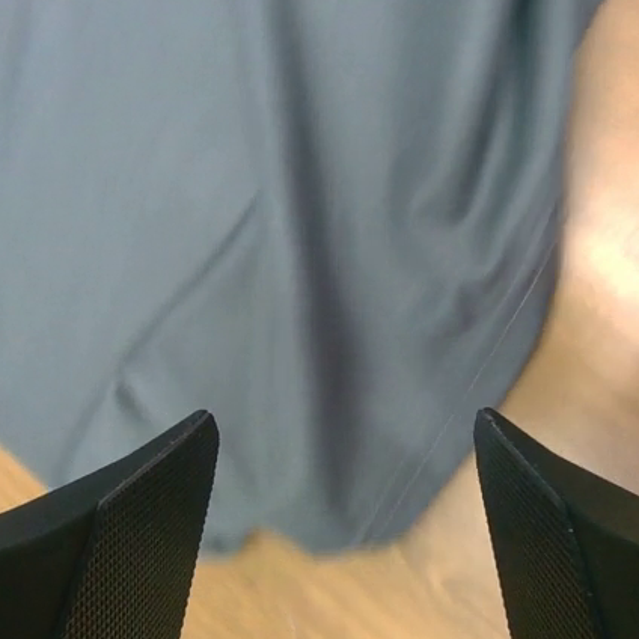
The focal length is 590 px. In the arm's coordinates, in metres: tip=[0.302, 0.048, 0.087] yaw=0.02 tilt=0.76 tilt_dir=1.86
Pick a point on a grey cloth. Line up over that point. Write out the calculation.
Grey cloth: pixel (262, 202)
Where the gripper would land: (399, 369)
Error right in the picture ~ -0.052 m
Error up in the picture ~ 0.062 m
Picture right, in the arm's axes = (cos(yaw), sin(yaw)) = (cos(0.02), sin(0.02)) = (1.000, 0.020)
Picture up, in the arm's axes = (-sin(yaw), cos(yaw)) = (-0.020, 1.000)
Move = error right * picture right + error up * picture up = -0.052 * (1.000, 0.020) + 0.062 * (-0.020, 1.000) = (-0.053, 0.061) m
New position = tip + move = (0.302, 0.048) + (-0.053, 0.061) = (0.249, 0.109) m
Length of the move = sqrt((-0.053)**2 + 0.061**2) = 0.081 m
Lined up before moving (within 0.02 m)? 0.081 >= 0.02, so no
